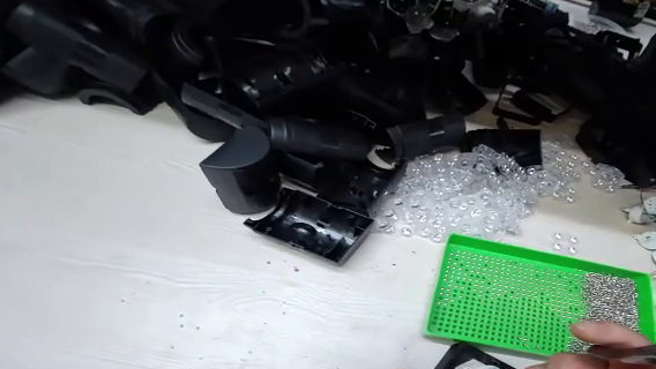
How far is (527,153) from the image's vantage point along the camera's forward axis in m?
0.499

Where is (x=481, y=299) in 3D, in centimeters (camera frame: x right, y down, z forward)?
(15.9, 15.8, 34.3)

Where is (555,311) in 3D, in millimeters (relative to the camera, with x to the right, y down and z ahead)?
(241, 177, 324)

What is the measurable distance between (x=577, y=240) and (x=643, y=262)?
10.0 cm

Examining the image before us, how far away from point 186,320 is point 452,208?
0.312 meters

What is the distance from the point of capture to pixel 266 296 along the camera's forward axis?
0.376 metres

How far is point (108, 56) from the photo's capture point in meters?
0.537

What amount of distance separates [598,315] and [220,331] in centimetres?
39.3

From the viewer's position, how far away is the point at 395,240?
1.380 ft

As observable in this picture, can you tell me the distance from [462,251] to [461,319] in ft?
0.330

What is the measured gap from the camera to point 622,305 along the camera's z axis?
32.1cm

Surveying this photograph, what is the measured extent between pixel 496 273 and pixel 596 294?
12.5 centimetres

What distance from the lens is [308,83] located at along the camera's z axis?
0.488 metres

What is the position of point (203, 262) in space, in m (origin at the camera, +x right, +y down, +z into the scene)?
(-0.123, 0.109, 0.412)

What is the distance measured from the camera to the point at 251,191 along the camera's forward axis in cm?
41.8

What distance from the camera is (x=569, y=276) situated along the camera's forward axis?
1.164ft

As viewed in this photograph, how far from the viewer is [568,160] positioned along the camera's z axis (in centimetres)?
51.2

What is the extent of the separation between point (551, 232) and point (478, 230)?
11.6 centimetres
